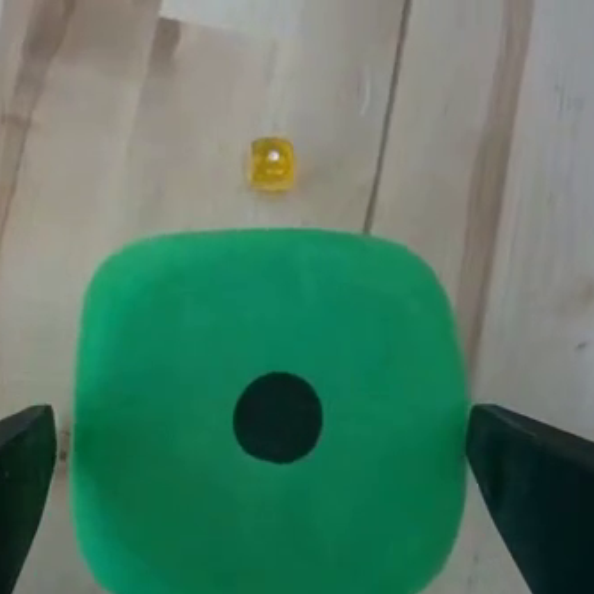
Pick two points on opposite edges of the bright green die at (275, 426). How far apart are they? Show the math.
Actual span ~ 7.5 cm
Opposite edges: (77, 418), (463, 434)
Span in the image = sqrt((463 - 77)**2 + (434 - 418)**2) = 386 px
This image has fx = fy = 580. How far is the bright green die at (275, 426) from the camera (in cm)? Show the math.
Distance from the camera = focal length * actual span / span in the image = 580 * 7.5 / 386 = 11.3 cm
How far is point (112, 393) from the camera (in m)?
0.111
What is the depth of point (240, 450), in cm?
11.0
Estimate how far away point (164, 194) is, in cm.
19.5
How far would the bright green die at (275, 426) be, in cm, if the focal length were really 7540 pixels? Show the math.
Distance from the camera = focal length * actual span / span in the image = 7540 * 7.5 / 386 = 146.5 cm
